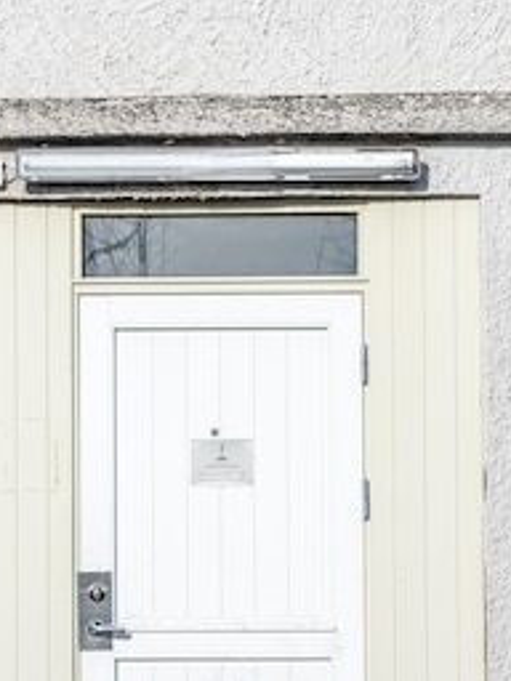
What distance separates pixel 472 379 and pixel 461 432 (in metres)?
0.22

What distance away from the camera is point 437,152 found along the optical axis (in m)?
11.9

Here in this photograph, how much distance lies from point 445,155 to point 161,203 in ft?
3.85

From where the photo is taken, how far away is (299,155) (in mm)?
11837

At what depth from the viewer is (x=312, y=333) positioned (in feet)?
39.2

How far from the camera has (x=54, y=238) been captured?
1199 cm

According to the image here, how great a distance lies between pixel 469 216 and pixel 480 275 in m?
0.24

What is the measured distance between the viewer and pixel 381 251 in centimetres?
1195

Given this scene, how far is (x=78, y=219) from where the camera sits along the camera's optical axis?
12.0 m

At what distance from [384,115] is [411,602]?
1.97 metres

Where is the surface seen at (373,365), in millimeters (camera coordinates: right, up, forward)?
(480, -102, 11944)

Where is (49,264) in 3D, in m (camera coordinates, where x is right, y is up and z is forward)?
(-0.84, 0.31, 11.99)

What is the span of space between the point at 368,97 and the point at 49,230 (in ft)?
4.62

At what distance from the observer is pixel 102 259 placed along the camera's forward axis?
12.0 m

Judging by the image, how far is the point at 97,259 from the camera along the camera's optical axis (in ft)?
39.5

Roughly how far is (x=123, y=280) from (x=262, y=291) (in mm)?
566

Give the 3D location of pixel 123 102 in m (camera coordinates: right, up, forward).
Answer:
(-0.53, 0.95, 11.80)

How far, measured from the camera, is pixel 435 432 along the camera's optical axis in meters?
12.0
